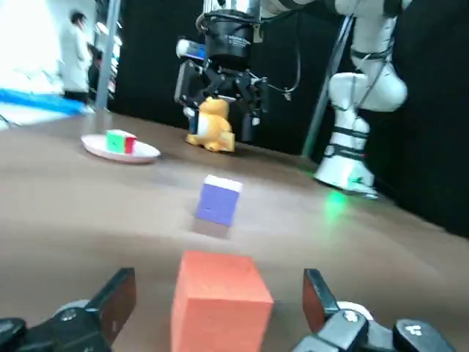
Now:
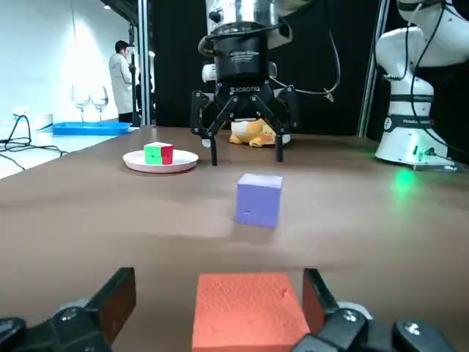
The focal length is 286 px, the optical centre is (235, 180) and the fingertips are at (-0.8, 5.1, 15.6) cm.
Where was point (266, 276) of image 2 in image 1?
[236, 257]
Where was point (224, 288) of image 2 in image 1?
[207, 260]
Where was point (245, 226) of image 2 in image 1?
[204, 221]
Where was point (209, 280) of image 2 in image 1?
[194, 255]
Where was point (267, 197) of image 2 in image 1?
[227, 198]
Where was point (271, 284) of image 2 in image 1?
[240, 264]
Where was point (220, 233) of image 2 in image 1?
[182, 226]
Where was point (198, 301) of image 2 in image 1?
[188, 268]
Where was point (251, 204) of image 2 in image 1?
[212, 203]
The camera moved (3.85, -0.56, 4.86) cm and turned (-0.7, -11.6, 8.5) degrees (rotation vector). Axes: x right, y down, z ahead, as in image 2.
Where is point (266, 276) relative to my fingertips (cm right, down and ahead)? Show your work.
In image 1: (236, 257)
Lens distortion: small
Without the rotation = (236, 257) rotated by (0.7, 11.6, -8.5) degrees = (306, 250)
Disparity in x = 306 - 266 = 40 px
Pixels from centre = 306 - 235 = 71 px
Depth = (focal length × move right - pixels from centre × move ahead) / disparity = (286 × 3.85 - 71 × 4.86) / 40 = (1101.1 - 345.06) / 40 = 756.04 / 40 = 18.9 cm
Right of the camera = (x - centre x) × depth / focal length = (266 - 235) × 18.9 / 286 = 2.0 cm
Down from the camera = (y - centre y) × depth / focal length = (276 - 180) × 18.9 / 286 = 6.3 cm
Offset = (right, down, depth) - fingertips = (2.0, 6.3, 18.9) - (-0.8, 5.1, 15.6) = (2.8, 1.2, 3.3) cm
If I closed now, would that point be between the fingertips? no
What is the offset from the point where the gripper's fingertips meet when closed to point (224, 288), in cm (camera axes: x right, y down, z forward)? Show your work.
In image 1: (207, 260)
Lens distortion: small
Without the rotation = (207, 260) rotated by (0.7, 11.6, -8.5) degrees = (277, 256)
Disparity in x = 277 - 224 = 53 px
Pixels from centre = 277 - 235 = 42 px
Depth = (focal length × move right - pixels from centre × move ahead) / disparity = (286 × 3.85 - 42 × 4.86) / 53 = (1101.1 - 204.12) / 53 = 896.98 / 53 = 16.9 cm
Right of the camera = (x - centre x) × depth / focal length = (224 - 235) × 16.9 / 286 = -0.6 cm
Down from the camera = (y - centre y) × depth / focal length = (288 - 180) × 16.9 / 286 = 6.4 cm
Offset = (right, down, depth) - fingertips = (-0.6, 6.4, 16.9) - (-0.8, 5.1, 15.6) = (0.2, 1.3, 1.3) cm
If I closed now, would that point be between the fingertips? maybe
